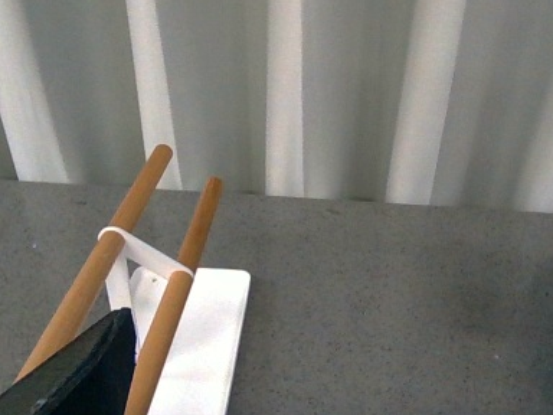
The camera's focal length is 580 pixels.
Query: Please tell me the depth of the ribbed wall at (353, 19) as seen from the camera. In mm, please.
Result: It's roughly 579mm from the lens.
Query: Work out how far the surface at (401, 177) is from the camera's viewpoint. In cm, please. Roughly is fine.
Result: Somewhere near 66cm.
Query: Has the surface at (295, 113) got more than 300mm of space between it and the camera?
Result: Yes
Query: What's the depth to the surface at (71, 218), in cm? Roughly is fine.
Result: About 65cm from the camera.
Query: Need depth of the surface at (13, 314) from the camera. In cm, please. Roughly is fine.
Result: It's 51cm away.
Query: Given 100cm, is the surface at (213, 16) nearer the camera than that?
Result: Yes
